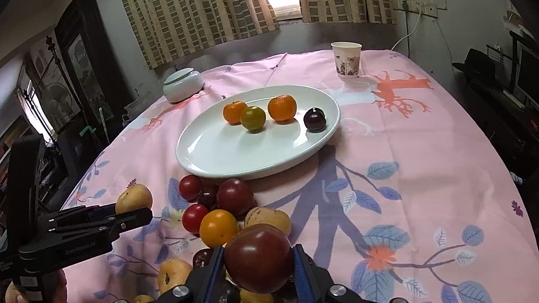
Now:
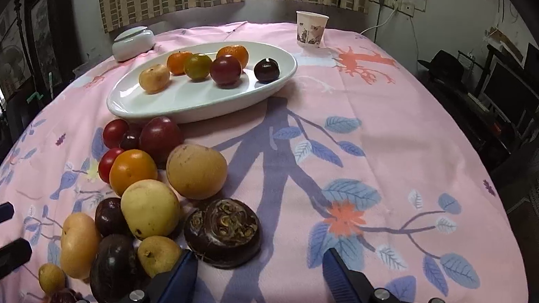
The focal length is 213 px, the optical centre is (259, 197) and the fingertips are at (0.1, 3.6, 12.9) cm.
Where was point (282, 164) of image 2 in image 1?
[333, 215]
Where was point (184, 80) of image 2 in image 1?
[242, 131]
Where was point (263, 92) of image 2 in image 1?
[314, 149]
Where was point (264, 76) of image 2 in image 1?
[313, 126]
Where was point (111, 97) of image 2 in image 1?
[179, 152]
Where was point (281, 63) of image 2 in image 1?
[326, 112]
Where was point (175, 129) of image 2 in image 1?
[245, 189]
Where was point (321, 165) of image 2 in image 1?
[363, 214]
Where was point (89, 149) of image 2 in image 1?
[165, 198]
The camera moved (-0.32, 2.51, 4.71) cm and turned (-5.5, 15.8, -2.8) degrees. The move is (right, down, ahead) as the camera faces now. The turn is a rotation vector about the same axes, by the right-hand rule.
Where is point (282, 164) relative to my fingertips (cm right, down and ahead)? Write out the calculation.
Same point in image 1: (333, 215)
Lens distortion: small
Corrected for the turn = (333, 215) rotated by (5.5, -15.8, 2.8) degrees = (271, 196)
Parallax in y = 196 - 164 = 32 px
Pixels from centre = 196 - 197 = -1 px
Depth = (focal length × move down - pixels from centre × move ahead) / parallax = (213 × 2.51 - (-1) × 4.71) / 32 = (534.63 - (-4.71)) / 32 = 539.34 / 32 = 16.9 cm
Right of the camera = (x - centre x) × depth / focal length = (282 - 259) × 16.9 / 213 = 1.8 cm
Down from the camera = (y - centre y) × depth / focal length = (164 - 197) × 16.9 / 213 = -2.6 cm
From the fingertips = (right, down, depth) - fingertips = (1.8, -2.6, 16.9) - (0.1, 3.6, 12.9) = (1.7, -6.2, 4.0) cm
Between the fingers? no
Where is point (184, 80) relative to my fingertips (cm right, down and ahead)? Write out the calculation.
Same point in image 1: (242, 131)
Lens distortion: too large to triangulate
Depth ≈ 26.1 cm
Right of the camera ≈ -10.9 cm
Down from the camera ≈ -16.9 cm
From the fingertips = (right, down, depth) - fingertips = (-10.9, -16.9, 26.1) - (0.1, 3.6, 12.9) = (-11.0, -20.5, 13.2) cm
Between the fingers? no
